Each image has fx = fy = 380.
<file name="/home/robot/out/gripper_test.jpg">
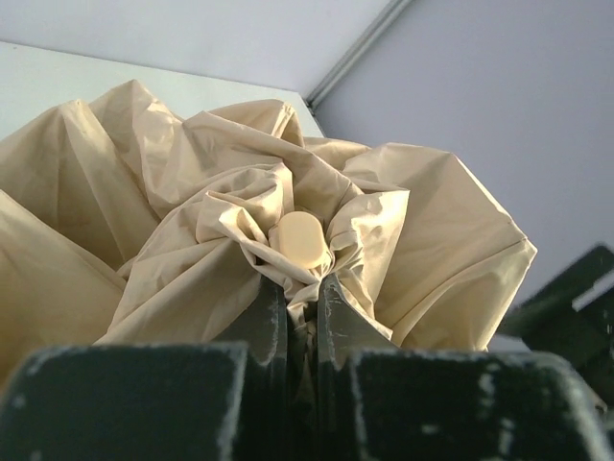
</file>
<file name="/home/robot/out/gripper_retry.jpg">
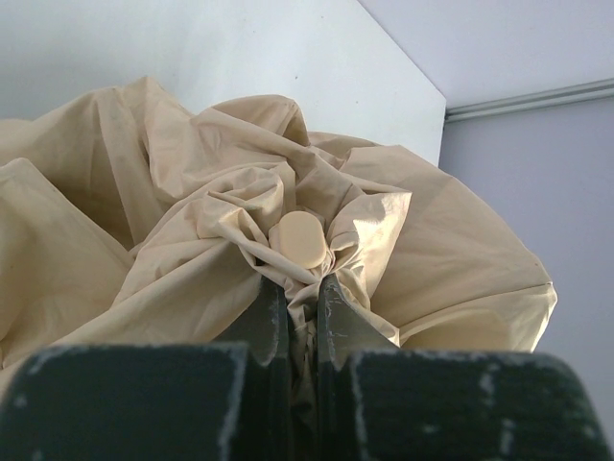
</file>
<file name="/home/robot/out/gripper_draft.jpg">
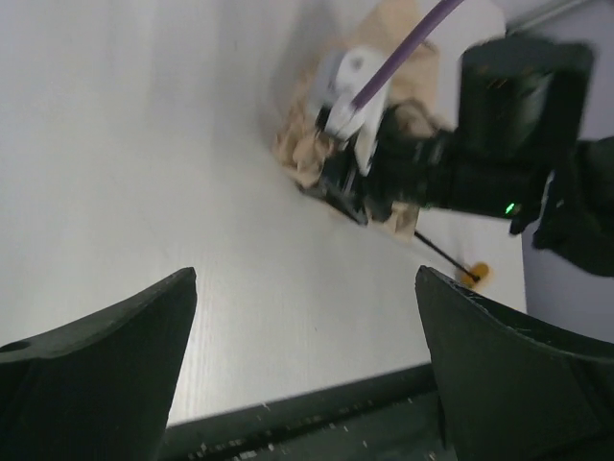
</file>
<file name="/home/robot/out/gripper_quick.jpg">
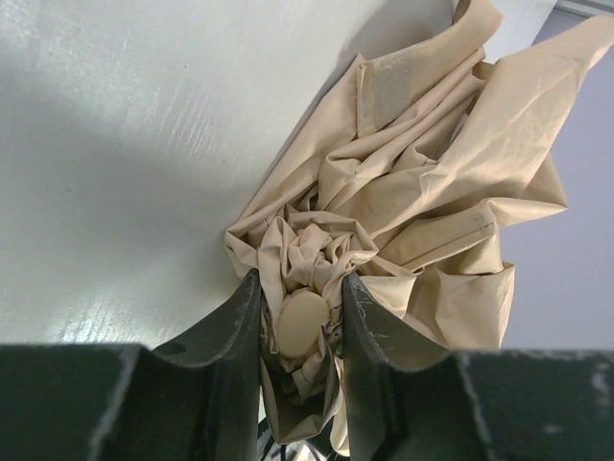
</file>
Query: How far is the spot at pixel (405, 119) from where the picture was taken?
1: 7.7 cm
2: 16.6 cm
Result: 2: 16.6 cm
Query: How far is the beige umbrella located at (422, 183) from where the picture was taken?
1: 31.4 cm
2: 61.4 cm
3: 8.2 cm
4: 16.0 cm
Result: 4: 16.0 cm
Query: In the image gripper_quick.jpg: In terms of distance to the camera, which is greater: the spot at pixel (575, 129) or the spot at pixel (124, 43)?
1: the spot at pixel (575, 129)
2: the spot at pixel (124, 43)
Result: 1: the spot at pixel (575, 129)
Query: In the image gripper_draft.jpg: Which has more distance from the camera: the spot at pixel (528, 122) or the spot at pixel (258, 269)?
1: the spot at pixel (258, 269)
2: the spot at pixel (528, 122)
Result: 1: the spot at pixel (258, 269)
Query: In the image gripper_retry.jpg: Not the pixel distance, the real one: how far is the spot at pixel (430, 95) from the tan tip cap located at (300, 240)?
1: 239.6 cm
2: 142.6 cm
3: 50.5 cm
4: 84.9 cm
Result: 4: 84.9 cm
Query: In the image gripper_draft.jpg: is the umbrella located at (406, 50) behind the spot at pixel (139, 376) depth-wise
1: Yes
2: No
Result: 1: Yes
